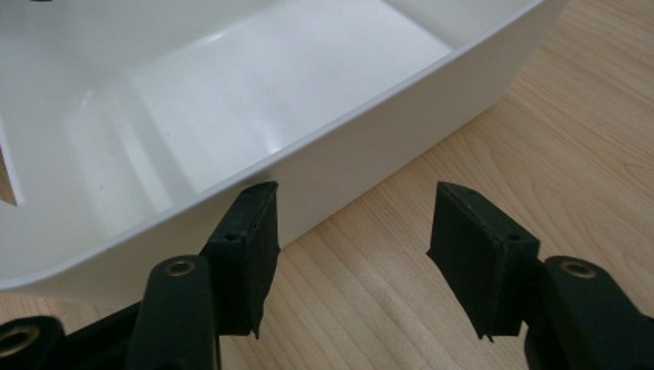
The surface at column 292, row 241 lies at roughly 17.9 cm from the camera.
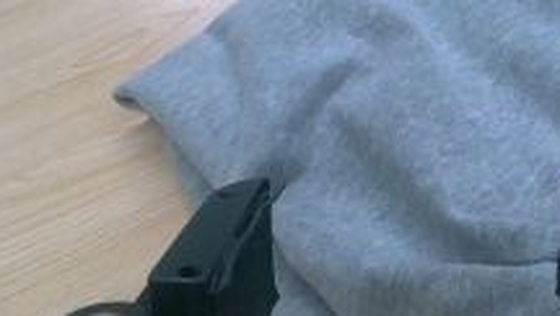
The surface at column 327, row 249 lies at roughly 14.6 cm from the camera.
